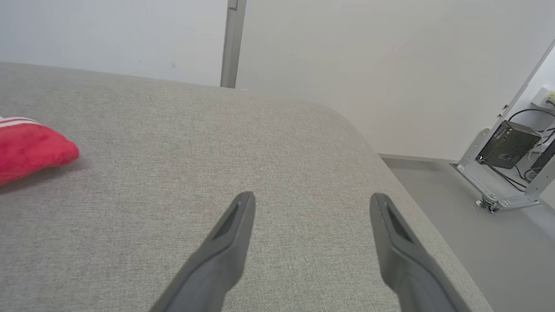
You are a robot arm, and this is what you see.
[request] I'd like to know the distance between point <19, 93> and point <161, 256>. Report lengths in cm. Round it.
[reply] I'd say 26 cm.
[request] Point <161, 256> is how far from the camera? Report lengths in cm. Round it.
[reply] About 21 cm.
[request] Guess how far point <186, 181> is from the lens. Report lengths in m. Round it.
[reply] The camera is 0.28 m from point <186, 181>.
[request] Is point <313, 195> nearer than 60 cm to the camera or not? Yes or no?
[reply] Yes.
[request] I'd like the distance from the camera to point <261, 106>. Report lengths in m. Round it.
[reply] Roughly 0.45 m from the viewpoint.
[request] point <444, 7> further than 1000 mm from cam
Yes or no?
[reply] No.
